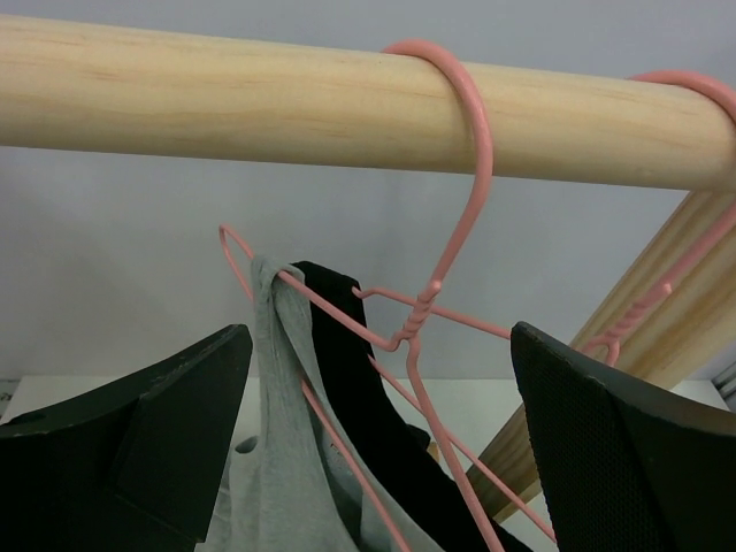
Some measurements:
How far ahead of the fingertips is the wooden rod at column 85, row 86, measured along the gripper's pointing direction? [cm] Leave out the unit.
0.8

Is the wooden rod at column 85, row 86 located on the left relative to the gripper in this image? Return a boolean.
true

